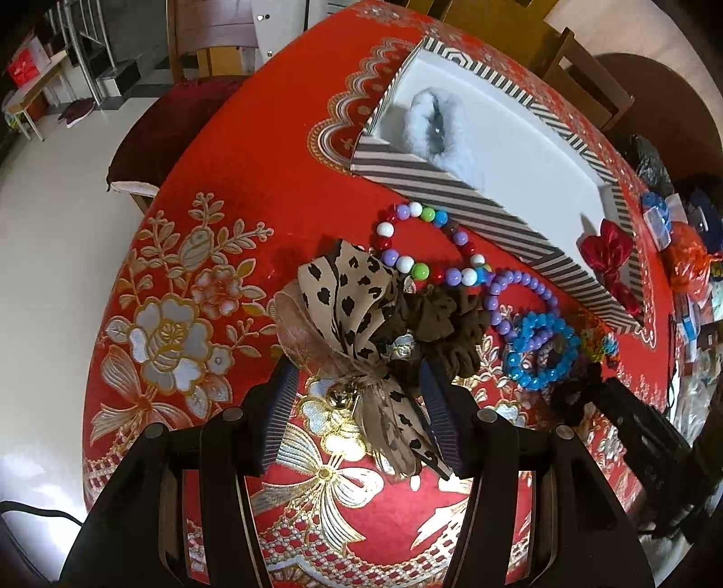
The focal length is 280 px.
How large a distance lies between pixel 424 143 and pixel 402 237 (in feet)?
0.20

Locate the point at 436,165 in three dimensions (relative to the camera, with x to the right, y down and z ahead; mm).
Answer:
(43, -71, 137)

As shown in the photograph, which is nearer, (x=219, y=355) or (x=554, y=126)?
(x=219, y=355)

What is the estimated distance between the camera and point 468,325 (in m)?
0.14

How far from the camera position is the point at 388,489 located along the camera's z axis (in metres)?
0.13

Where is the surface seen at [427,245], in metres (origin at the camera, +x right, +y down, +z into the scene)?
(0.042, -0.031, 0.165)

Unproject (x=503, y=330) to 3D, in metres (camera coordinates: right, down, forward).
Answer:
(0.091, 0.022, 0.158)

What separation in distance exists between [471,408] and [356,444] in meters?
0.07

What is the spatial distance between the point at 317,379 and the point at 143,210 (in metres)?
0.84

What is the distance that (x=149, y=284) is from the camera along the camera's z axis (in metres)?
0.12

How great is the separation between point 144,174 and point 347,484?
2.187ft

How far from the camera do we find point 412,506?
12.6cm

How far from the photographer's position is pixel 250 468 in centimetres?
6.2

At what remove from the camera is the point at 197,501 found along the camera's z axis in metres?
0.10

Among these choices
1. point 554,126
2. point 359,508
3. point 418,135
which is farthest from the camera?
point 554,126

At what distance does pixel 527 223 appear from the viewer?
0.14 metres

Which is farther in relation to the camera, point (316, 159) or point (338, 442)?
point (316, 159)

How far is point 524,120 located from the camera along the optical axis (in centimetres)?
24.8

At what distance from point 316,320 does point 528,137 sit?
312mm

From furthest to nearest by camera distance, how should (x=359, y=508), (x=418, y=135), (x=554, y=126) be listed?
(x=554, y=126)
(x=418, y=135)
(x=359, y=508)

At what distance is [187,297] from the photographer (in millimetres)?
127

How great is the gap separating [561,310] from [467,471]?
0.610ft

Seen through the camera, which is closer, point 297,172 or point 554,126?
point 297,172
